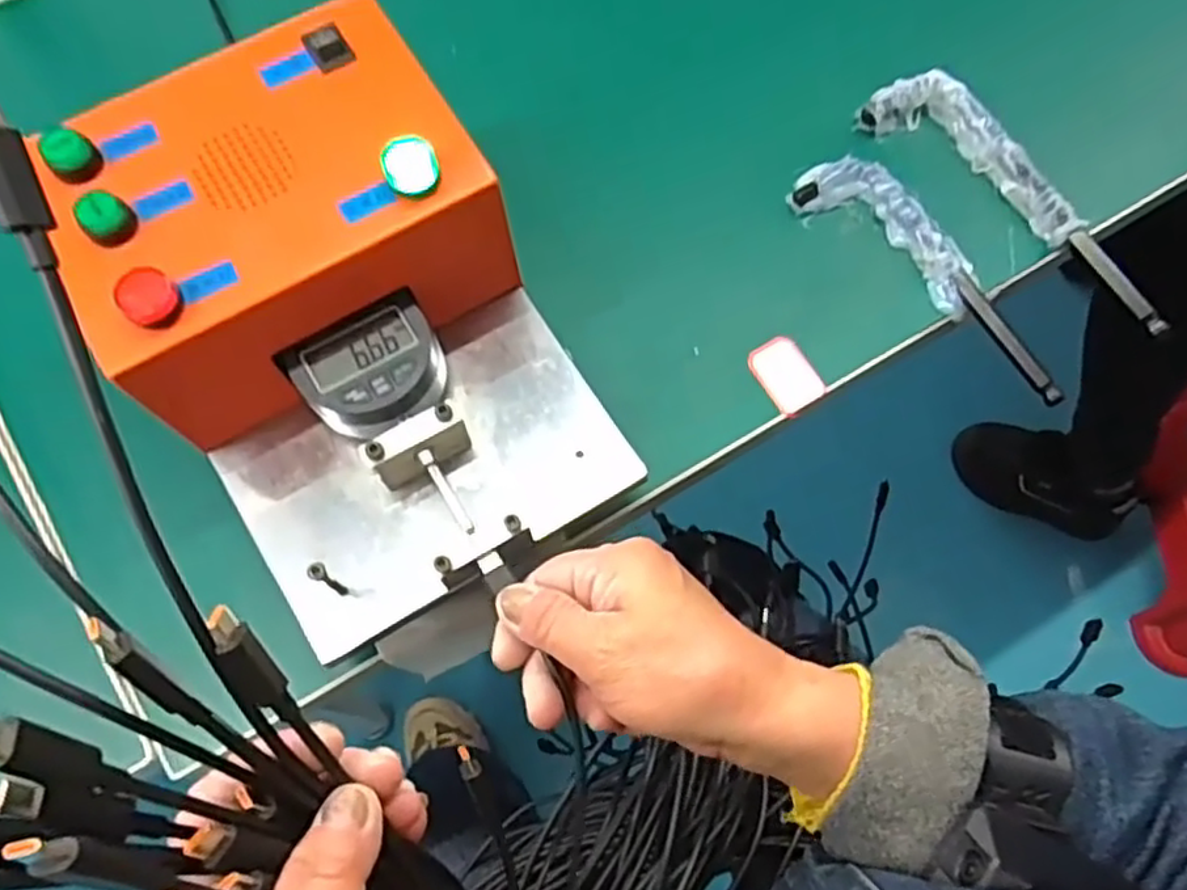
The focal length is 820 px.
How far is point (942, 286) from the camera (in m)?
0.383
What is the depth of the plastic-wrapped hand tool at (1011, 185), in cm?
39.7
